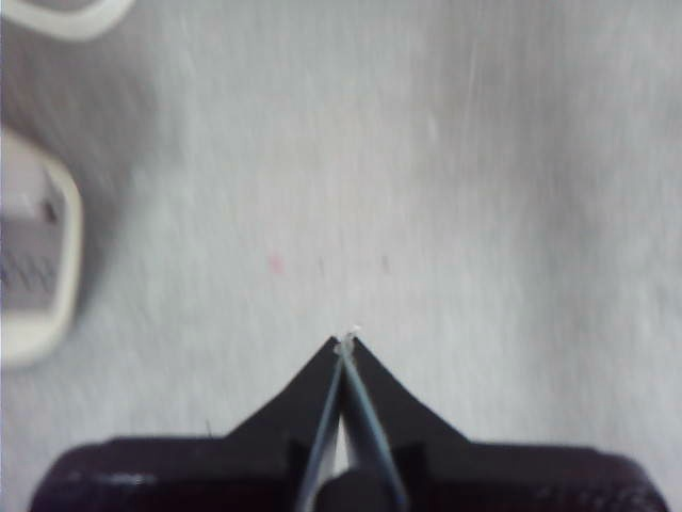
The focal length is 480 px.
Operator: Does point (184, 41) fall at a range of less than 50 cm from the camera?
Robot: Yes.
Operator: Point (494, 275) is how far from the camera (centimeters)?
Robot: Depth: 40.8 cm.
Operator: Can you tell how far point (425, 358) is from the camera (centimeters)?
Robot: I'd estimate 39.6 cm.
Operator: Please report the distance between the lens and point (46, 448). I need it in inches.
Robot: 14.2 in from the camera.
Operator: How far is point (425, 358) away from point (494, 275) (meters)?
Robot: roughly 0.092 m
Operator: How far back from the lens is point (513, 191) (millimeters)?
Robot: 416 mm or so.
